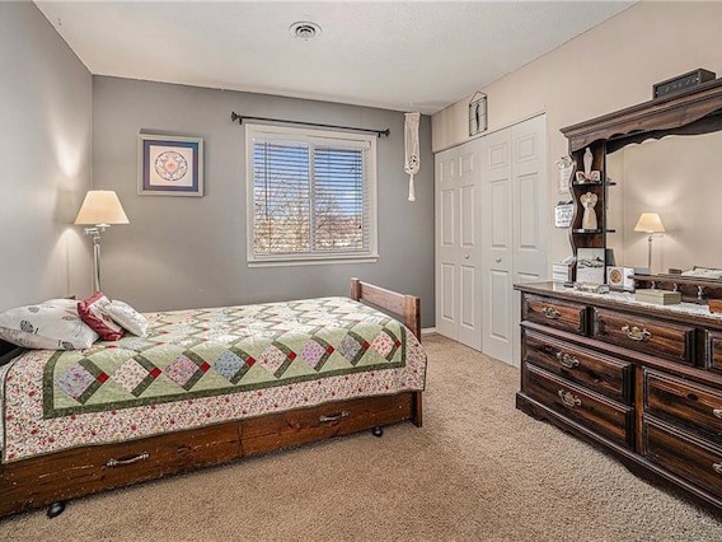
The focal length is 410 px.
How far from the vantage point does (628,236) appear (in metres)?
2.48

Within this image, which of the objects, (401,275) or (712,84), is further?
(401,275)

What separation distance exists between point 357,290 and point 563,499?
83.4 inches

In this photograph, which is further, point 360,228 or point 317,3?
point 360,228

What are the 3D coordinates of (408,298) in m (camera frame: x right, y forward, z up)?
(0.30, 2.61, -0.18)

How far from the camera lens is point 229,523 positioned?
66.9 inches

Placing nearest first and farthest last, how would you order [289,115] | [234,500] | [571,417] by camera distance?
[234,500], [571,417], [289,115]

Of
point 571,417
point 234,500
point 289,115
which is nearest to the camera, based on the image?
point 234,500

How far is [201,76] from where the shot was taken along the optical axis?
3580 millimetres

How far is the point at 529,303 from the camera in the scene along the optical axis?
2703 millimetres

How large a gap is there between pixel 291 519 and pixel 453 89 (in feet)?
12.4

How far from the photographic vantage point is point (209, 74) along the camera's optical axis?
11.6 ft

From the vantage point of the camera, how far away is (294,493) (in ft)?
6.22

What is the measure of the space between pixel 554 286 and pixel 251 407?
198 cm

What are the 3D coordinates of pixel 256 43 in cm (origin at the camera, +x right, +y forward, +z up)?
(-77, 299, 166)

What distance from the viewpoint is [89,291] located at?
346cm

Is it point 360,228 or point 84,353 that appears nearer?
point 84,353

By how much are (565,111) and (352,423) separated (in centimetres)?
271

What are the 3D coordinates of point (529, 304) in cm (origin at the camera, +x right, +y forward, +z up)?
(111, 270, -22)

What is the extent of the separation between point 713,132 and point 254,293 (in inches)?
142

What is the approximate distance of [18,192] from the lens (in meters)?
2.20

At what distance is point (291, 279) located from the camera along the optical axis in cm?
420

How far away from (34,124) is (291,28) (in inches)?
66.6
